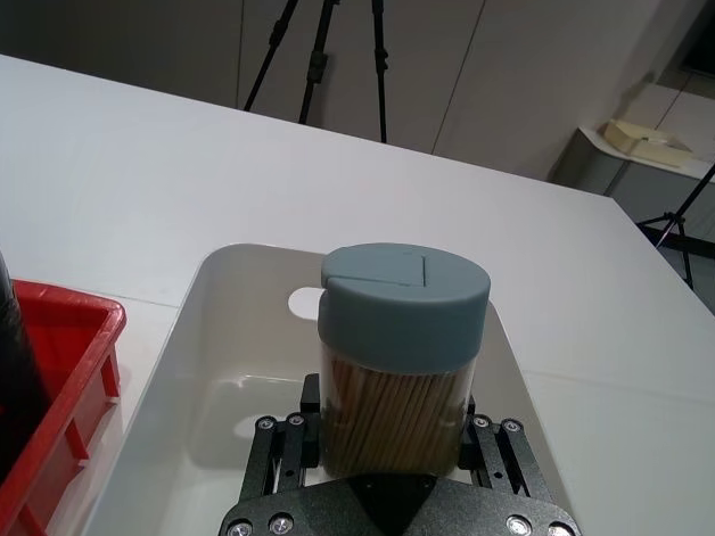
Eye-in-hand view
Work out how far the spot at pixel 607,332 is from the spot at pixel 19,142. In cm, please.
82.0
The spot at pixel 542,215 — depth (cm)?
80.3
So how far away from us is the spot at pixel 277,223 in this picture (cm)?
58.8
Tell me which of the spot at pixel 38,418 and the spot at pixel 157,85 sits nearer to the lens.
spot at pixel 38,418
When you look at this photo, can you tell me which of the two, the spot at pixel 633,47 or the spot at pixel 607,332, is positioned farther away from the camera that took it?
spot at pixel 633,47
